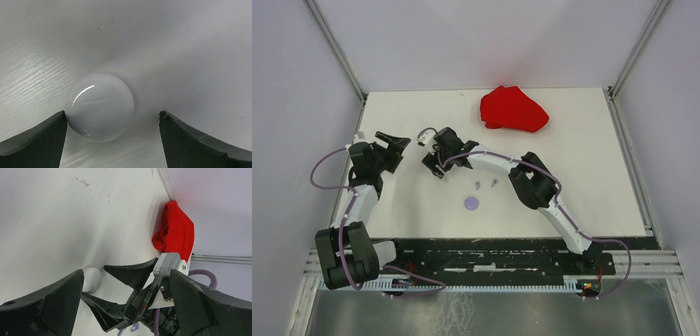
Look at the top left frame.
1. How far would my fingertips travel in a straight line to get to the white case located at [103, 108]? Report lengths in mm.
13 mm
